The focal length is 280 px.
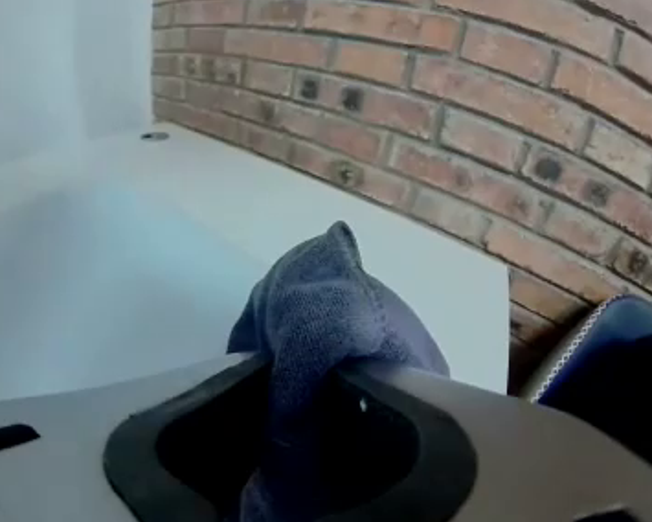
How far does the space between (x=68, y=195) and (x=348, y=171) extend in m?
0.438

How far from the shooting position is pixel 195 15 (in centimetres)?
40.6

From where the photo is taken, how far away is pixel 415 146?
1.230 ft

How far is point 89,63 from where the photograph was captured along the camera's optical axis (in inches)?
16.11

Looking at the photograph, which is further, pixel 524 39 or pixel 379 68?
pixel 379 68

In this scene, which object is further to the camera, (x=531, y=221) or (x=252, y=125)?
(x=252, y=125)

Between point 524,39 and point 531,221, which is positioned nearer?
point 524,39

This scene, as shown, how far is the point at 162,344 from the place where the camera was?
7.72 inches

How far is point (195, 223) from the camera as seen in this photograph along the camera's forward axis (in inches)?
12.44

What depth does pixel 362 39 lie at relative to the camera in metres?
0.323

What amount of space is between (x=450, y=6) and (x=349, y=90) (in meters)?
0.185

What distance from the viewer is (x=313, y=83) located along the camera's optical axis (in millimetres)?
391

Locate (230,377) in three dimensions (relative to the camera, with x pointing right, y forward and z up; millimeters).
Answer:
(-29, 83, -37)

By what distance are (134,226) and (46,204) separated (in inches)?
6.23

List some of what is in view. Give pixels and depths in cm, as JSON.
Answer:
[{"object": "white table", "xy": [430, 243], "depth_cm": 39.3}, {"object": "blue cloth", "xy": [329, 304], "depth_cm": 9.8}]

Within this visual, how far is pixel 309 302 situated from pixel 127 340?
18.2cm

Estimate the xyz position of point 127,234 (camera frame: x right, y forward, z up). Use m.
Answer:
(-0.228, 0.272, 0.025)

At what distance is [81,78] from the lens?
41.5 centimetres
